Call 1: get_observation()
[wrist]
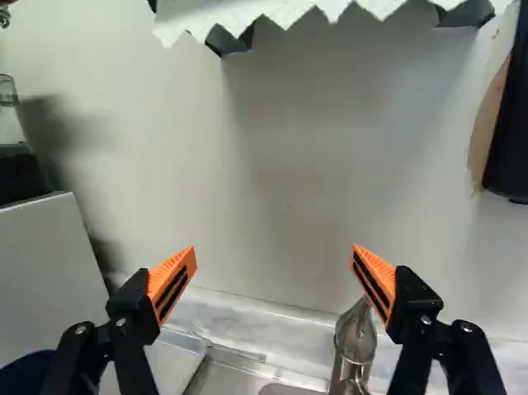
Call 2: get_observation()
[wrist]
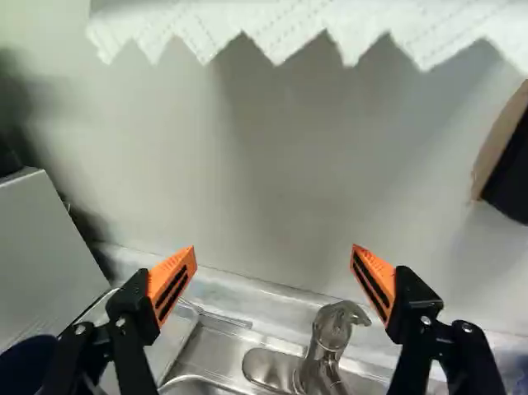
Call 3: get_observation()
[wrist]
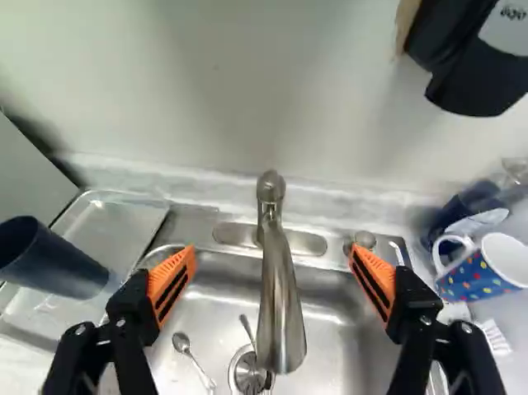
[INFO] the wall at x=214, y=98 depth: 0.327 meters
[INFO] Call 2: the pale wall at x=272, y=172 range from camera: 0.290 meters
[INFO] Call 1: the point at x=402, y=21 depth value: 0.216 meters
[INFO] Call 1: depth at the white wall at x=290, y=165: 0.301 meters
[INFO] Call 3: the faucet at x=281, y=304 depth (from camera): 0.190 meters
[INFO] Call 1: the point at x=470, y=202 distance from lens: 0.253 meters
